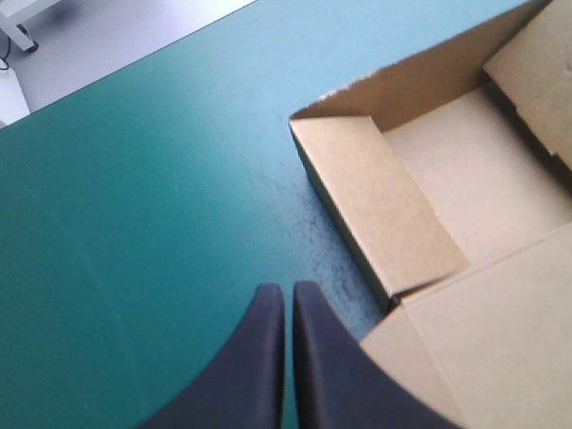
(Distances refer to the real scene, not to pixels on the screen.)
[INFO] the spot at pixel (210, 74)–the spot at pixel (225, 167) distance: 0.121 metres
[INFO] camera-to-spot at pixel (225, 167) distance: 0.490 metres
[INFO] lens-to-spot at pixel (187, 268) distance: 0.457 metres
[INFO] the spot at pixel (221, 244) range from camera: 0.462 metres
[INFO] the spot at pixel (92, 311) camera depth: 0.453 metres
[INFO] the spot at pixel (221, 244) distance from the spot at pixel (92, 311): 0.136 metres
